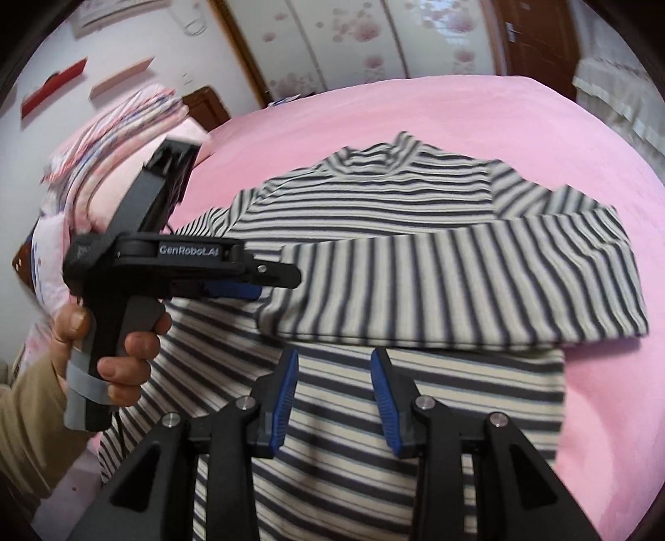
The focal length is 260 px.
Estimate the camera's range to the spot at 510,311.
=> 147mm
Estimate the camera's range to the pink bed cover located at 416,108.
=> 503mm
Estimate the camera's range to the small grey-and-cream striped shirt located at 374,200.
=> 275mm
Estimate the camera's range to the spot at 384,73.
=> 1421mm
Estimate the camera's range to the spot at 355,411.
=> 150mm
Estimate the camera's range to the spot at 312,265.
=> 239mm
